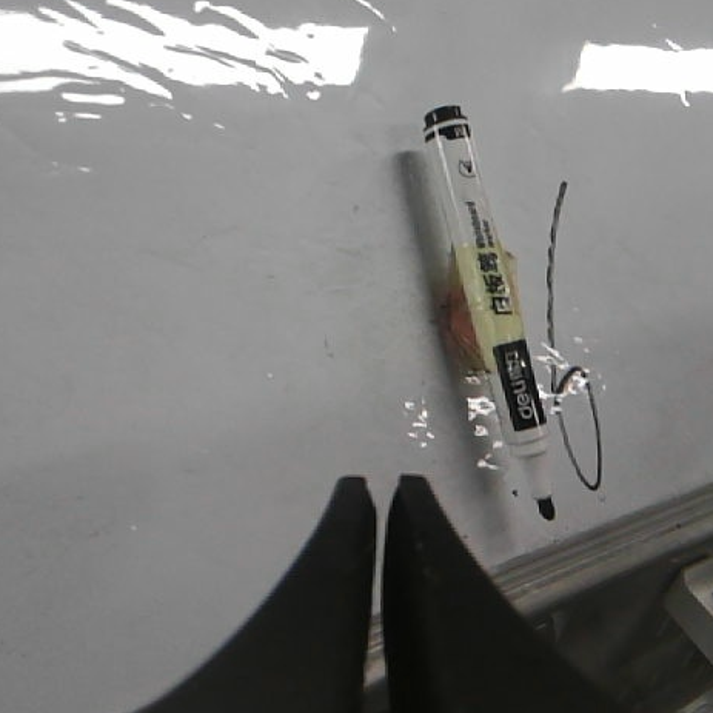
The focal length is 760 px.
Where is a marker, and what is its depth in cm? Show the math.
Position in the image: (482, 265)
Opposite edges: (445, 106), (537, 505)
Span in the image = sqrt((537 - 445)**2 + (505 - 106)**2) = 409 px
Actual span ~ 12.6 cm
Distance = focal length * actual span / span in the image = 760 * 12.6 / 409 = 23.4 cm
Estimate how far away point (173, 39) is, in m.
0.213
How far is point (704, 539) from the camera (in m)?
0.291
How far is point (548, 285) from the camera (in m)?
0.269
